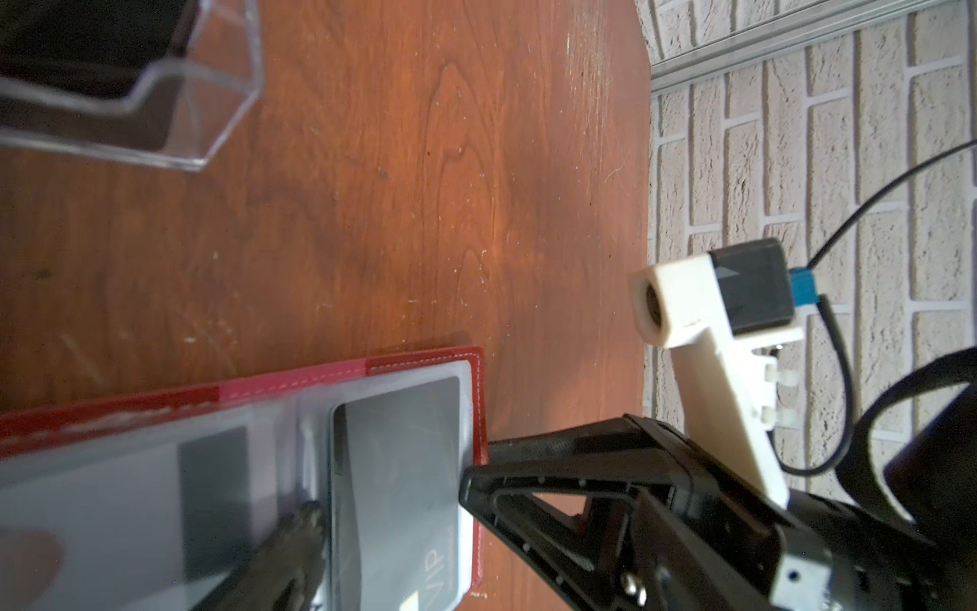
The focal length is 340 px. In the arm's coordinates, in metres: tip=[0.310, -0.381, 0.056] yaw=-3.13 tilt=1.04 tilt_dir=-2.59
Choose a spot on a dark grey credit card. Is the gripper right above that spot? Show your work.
Dark grey credit card: pixel (396, 476)
Going straight down, the gripper lands at: (393, 485)
Error right in the image ≈ 0.000 m
Error up in the image ≈ 0.002 m
Image right, in the arm's axes = (cos(yaw), sin(yaw)) = (cos(-3.13), sin(-3.13)) = (-1.000, -0.012)
Image up, in the arm's axes = (-sin(yaw), cos(yaw)) = (0.012, -1.000)
Move = error right × image right + error up × image up = 0.000 × (-1.000, -0.012) + 0.002 × (0.012, -1.000) = (0.000, -0.002) m
Target = tip + move = (0.310, -0.381) + (0.000, -0.002) = (0.310, -0.383) m
Length of the move = √(0.000² + (-0.002)²) = 0.002 m
Lined up (within 0.02 m)? 0.002 < 0.02, so yes
